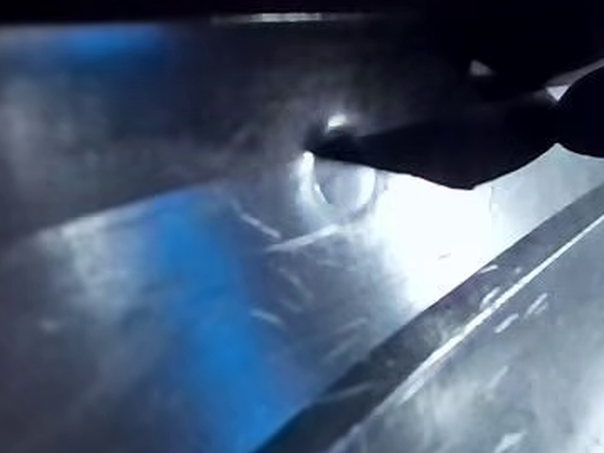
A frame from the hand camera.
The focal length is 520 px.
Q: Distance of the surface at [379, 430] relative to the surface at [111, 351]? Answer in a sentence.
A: I get 1.4in.
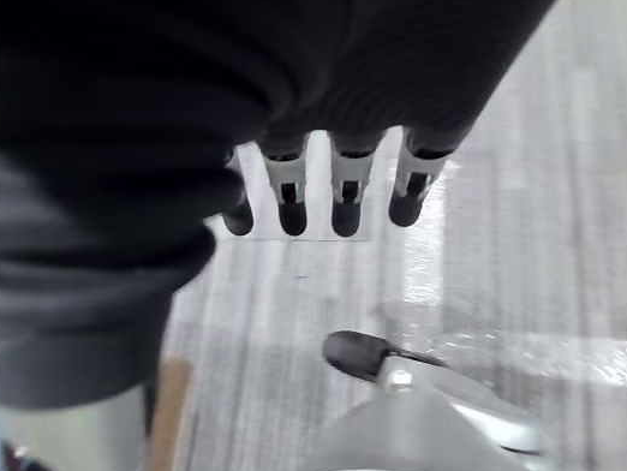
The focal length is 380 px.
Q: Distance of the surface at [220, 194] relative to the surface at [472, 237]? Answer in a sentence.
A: I get 22.4in.
